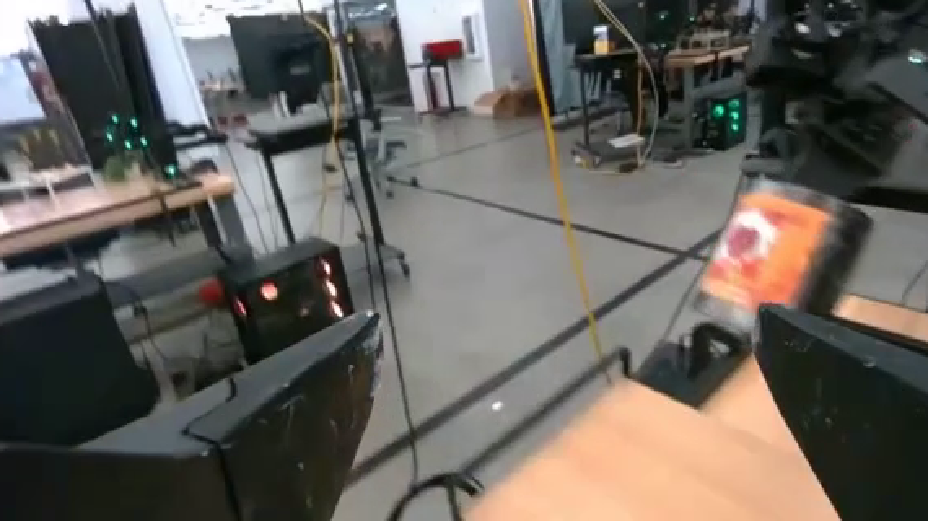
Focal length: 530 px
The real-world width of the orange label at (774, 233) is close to 5 centimetres.
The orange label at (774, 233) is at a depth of 30 centimetres.
